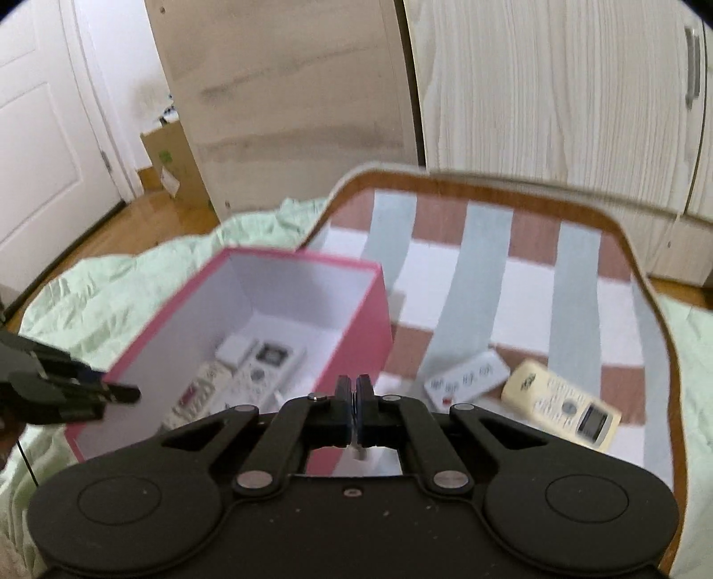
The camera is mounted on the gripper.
Query: Depth estimate for the spot at pixel (437,238), please. (Unit: cm)
Result: 43.6
Query: Tell me the distance between the camera and the spot at pixel (426,283). (Unit: cm)
Result: 41.1
Query: Could you estimate how far the spot at pixel (369,102) is from the camera? (Unit: cm)
Result: 37.9
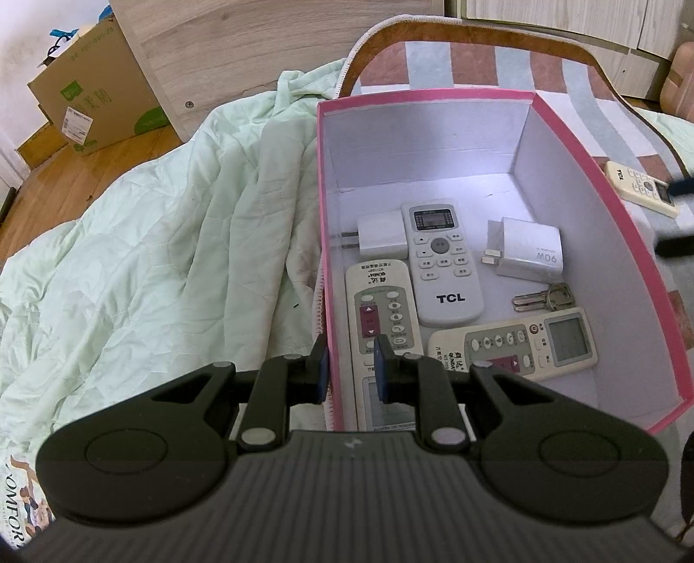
Query: Depth estimate for the spot at pixel (540,88), please. (Unit: cm)
Result: 37.3
Query: Tell me the distance between the camera and the spot at pixel (449,293). (Unit: cm)
Result: 24.4
Query: Could you estimate how far the spot at pixel (109,118) is from the camera? (Unit: cm)
Result: 47.3
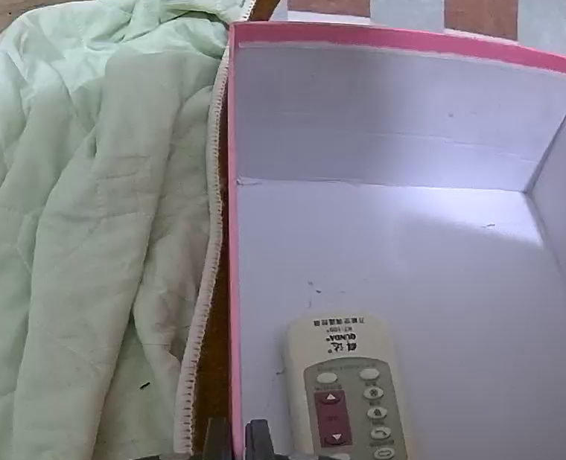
Query: Depth estimate for the spot at pixel (335,237), please. (Unit: cm)
Result: 31.0
Query: Tell me the distance between the camera and the spot at pixel (345,266). (Unit: cm)
Result: 29.8
Query: Could you estimate how far the spot at pixel (549,457) is from the camera? (Unit: cm)
Result: 23.6
